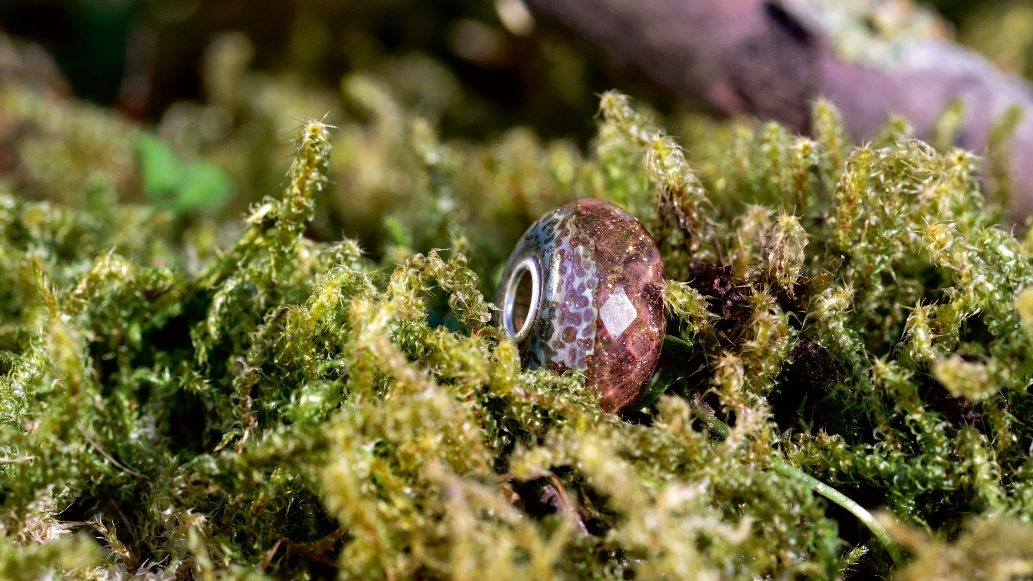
To grasp the troll agate bead located at [587, 298], the gripper must open about 1 centimetre.
Judging by eye, the troll agate bead located at [587, 298] is 5 centimetres from the camera.
The straight-line distance between the moss stem located at [815, 487] and the bead hole located at [522, 299] is 2 centimetres.
